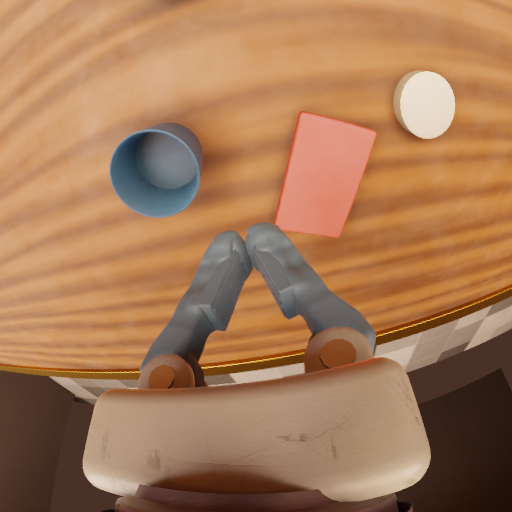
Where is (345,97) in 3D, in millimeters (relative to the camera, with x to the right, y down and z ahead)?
(84, -149, 210)

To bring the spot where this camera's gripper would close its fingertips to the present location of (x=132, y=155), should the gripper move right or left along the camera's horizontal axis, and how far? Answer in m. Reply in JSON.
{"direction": "left", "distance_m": 0.115}

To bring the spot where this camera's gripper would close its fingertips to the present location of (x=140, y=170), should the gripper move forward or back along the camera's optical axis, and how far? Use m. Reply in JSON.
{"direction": "forward", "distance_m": 0.118}

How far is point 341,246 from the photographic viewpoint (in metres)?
0.32

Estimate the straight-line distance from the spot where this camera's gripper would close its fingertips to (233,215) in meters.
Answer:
0.17

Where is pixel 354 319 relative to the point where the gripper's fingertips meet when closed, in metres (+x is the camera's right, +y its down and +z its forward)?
(0.031, 0.023, -0.053)

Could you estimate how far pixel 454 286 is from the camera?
1.270ft

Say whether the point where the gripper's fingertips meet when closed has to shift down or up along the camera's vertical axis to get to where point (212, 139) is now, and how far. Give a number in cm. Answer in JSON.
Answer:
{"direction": "up", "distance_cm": 10.6}

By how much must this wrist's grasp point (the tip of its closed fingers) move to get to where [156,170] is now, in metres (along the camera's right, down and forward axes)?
(-0.096, -0.080, 0.120)

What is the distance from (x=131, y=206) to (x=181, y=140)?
0.08m

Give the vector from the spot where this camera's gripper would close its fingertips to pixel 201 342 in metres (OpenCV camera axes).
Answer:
(-0.016, 0.036, -0.033)

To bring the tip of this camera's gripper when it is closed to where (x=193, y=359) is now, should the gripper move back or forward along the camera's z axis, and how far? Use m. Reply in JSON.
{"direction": "back", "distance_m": 0.044}

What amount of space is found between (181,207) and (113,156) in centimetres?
7.4

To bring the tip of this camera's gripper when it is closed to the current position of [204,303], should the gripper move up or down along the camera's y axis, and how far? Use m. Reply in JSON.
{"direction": "down", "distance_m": 0.022}

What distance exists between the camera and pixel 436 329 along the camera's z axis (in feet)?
7.38

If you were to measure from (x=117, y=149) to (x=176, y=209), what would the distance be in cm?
7.4

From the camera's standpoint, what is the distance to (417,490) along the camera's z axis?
2.86 m

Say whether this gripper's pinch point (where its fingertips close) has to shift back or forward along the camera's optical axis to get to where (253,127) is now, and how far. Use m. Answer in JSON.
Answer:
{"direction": "forward", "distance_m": 0.107}

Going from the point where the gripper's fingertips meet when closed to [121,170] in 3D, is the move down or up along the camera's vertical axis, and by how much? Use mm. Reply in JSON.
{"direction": "up", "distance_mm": 72}

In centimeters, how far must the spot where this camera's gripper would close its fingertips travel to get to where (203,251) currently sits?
20.7
